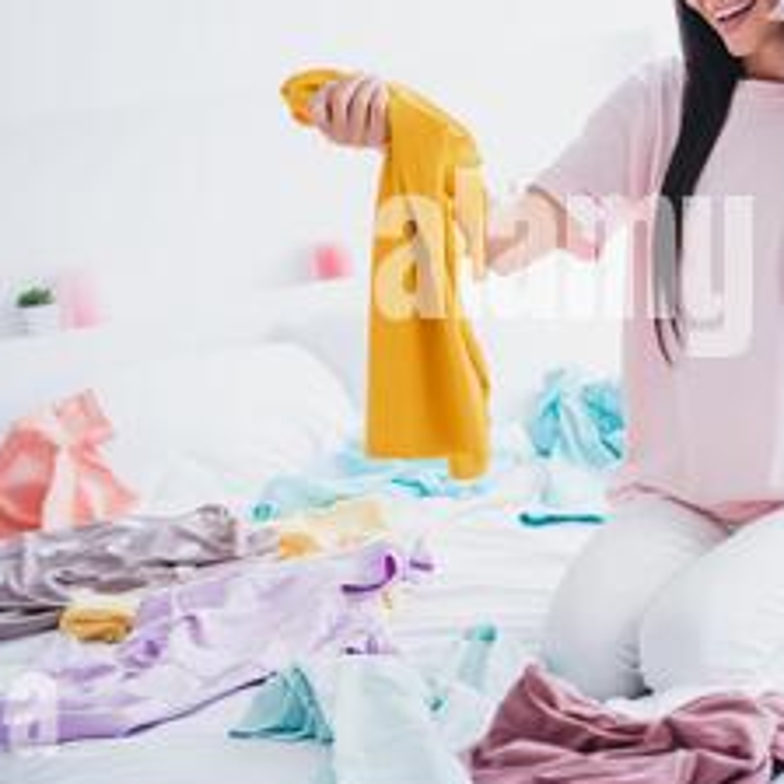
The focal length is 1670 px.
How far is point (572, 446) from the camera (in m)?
2.760
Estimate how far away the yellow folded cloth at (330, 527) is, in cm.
240.0
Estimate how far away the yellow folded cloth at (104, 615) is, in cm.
208.4
